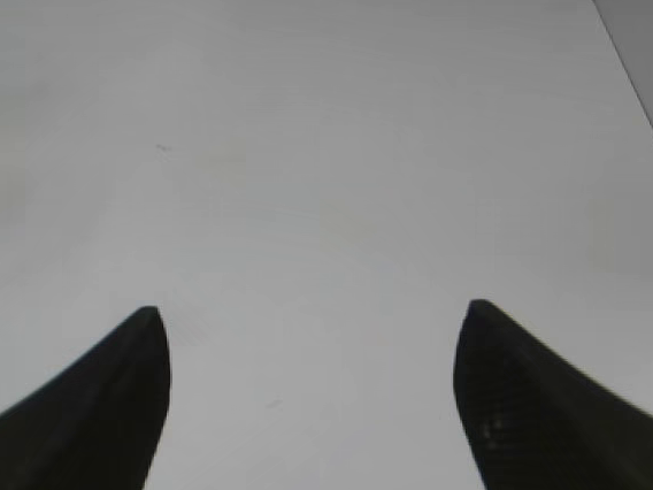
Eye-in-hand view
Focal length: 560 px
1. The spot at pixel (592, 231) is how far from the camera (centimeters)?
41.0
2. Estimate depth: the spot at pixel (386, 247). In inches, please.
15.5
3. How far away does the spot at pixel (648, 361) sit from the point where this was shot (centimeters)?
35.1
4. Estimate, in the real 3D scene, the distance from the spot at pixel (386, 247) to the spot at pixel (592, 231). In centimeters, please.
15.1
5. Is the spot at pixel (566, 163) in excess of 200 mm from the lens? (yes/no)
Yes
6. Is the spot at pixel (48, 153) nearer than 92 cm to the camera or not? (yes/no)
Yes
